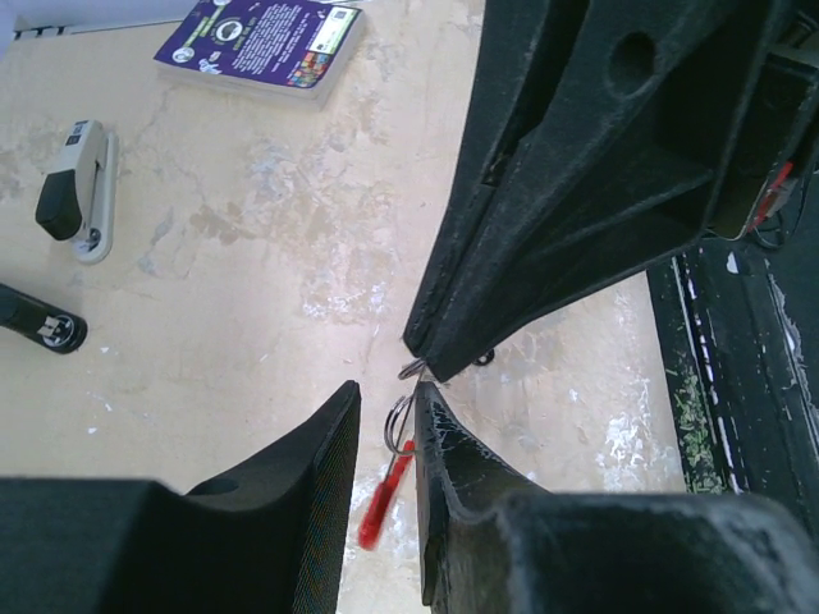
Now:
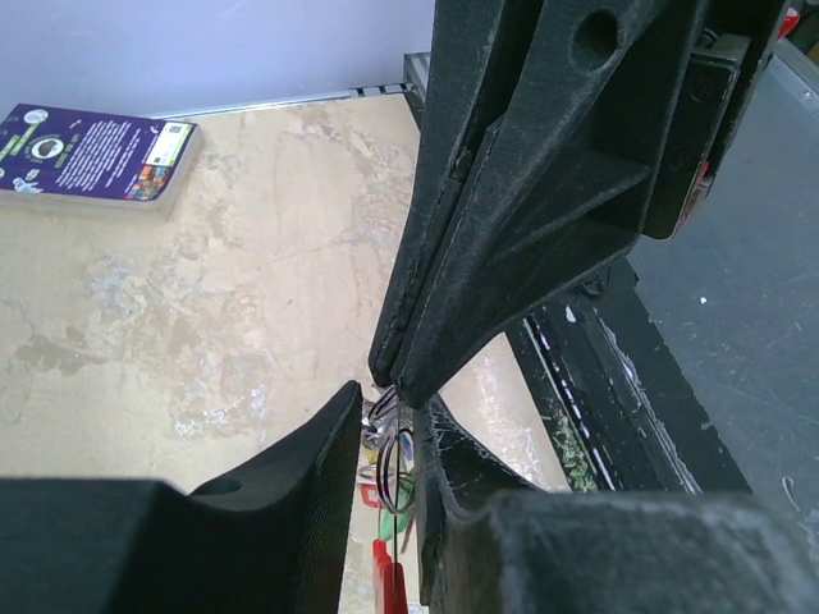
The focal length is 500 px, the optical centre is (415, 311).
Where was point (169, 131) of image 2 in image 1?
[334, 16]
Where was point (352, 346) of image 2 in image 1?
hidden
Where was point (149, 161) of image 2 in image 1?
[312, 48]
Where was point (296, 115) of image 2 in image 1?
[462, 3]
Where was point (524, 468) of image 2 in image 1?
[631, 419]
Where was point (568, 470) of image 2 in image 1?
[683, 432]
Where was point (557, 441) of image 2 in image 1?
[678, 400]
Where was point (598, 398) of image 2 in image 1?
[741, 364]
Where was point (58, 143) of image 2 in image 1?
[238, 26]
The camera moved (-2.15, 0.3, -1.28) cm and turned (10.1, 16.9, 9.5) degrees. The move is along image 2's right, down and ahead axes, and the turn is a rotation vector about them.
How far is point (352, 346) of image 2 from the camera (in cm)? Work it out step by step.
Same point in image 1: hidden, so can't triangulate
Estimated depth ≈ 44.5 cm
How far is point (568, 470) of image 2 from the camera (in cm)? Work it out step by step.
Same point in image 1: (683, 432)
Lens distortion: small
With the camera's turn undone = (683, 432) rotated by (-10.1, -16.9, -9.5) degrees = (545, 479)
Disparity in x = 545 − 568 = -23 px
Pixels from centre = 545 − 415 = 130 px
Depth = (focal length × move right − pixels from centre × move ahead) ÷ disparity = (500 × (-2.15) − 130 × (-1.28)) ÷ (-23) = (-1075 − (-166.4)) ÷ (-23) = -908.6 ÷ (-23) = 39.5 cm
